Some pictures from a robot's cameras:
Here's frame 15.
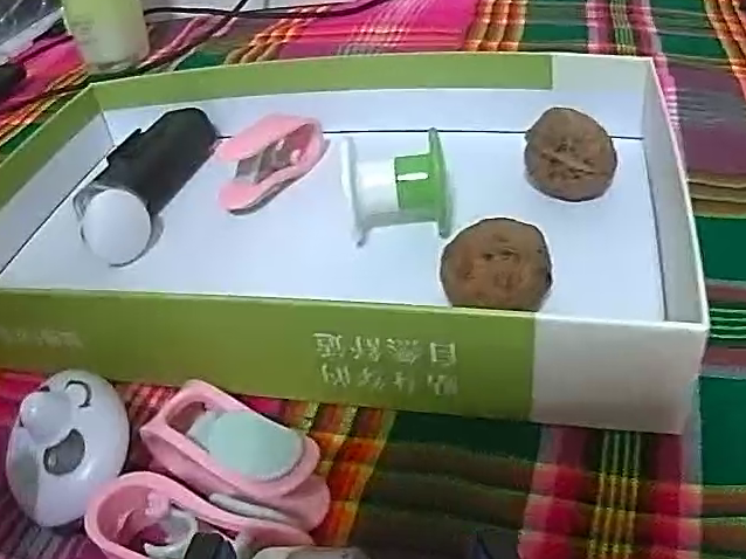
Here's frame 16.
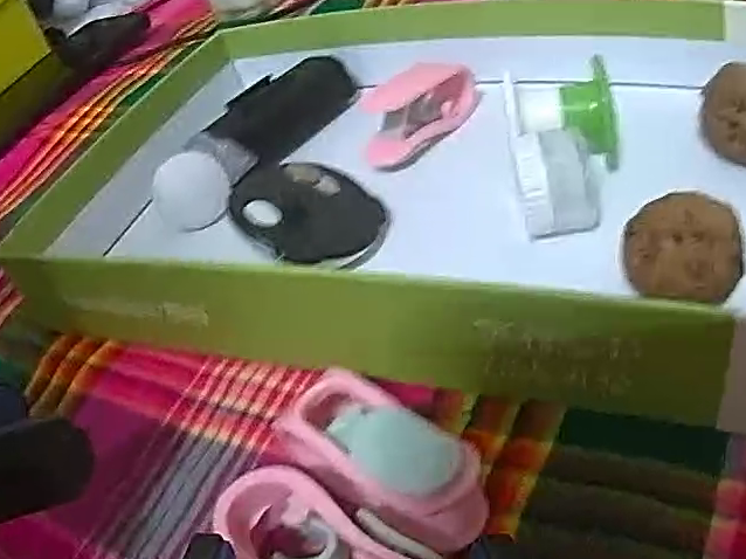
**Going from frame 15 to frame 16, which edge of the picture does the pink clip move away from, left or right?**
left

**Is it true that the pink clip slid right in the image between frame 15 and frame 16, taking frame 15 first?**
yes

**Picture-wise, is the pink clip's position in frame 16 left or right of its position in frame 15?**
right

